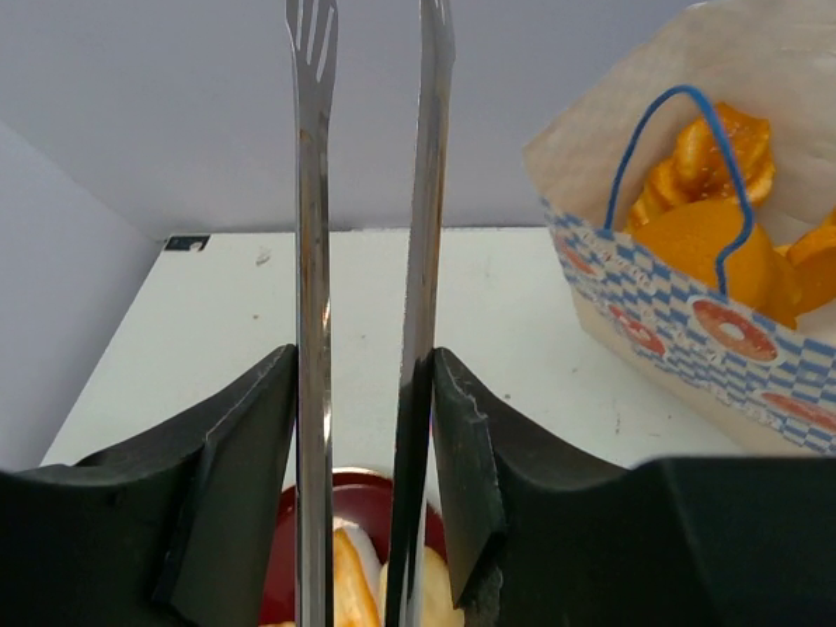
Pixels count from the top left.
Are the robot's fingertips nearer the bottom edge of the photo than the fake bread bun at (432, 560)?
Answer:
no
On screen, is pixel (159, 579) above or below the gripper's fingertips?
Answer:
below
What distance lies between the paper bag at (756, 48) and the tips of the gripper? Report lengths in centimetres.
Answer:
roughly 40.6 cm
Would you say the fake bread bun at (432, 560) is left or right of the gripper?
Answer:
right
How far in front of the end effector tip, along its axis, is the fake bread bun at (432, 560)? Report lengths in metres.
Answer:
roughly 0.046 m
